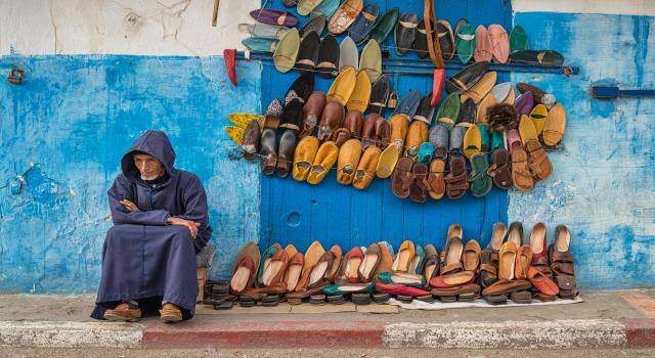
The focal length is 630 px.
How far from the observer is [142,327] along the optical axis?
4.01 metres

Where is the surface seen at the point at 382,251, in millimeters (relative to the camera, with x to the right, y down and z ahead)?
(422, 556, 4852)

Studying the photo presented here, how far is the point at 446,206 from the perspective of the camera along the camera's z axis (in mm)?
4957

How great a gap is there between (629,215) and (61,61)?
4.58m

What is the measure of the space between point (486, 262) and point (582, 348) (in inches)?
35.2

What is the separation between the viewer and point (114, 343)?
397cm

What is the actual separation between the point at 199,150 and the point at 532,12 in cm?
281

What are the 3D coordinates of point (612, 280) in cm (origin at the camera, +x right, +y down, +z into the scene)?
(226, 81, 499)

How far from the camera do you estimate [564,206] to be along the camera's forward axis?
496cm

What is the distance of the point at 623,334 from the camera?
160 inches

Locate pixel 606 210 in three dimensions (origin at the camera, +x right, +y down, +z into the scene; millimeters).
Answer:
(2208, 247, 4980)

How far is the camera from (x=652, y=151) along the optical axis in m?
5.01

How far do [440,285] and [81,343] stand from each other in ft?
8.09

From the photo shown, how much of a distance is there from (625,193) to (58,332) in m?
4.29

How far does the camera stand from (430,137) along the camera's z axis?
16.1ft

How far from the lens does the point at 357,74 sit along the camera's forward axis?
4.88m

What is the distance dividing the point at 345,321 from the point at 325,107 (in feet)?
5.37

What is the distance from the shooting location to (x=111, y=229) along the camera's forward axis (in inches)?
158
